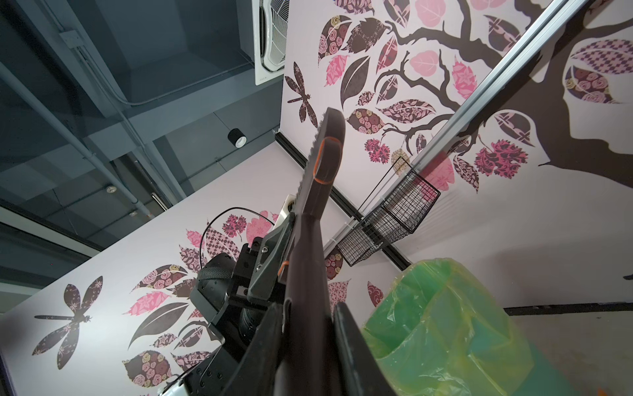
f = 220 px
I want to know how far point column 404, row 302 is from the camera. (Unit: meters) Just the number.

0.497

How far from the camera would you say point column 280, row 204 is? (Unit: meters) Just the number.

0.883

What depth does the camera see point column 112, row 130 at? (Unit: meters) Just the number.

1.861

How far into the scene is point column 162, row 235, counting from the camera? (Unit: meters) Just the number.

0.765

From the camera's viewpoint, is point column 528, row 358 closer in than point column 335, row 43? Write 1 for yes and 0 for no.

1

